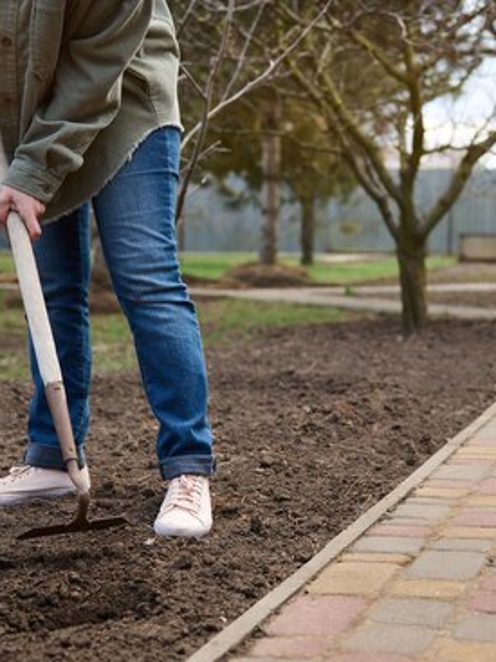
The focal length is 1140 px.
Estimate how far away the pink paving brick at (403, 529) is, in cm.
311.5
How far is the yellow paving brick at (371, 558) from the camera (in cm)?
285.7
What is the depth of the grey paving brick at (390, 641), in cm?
229.9
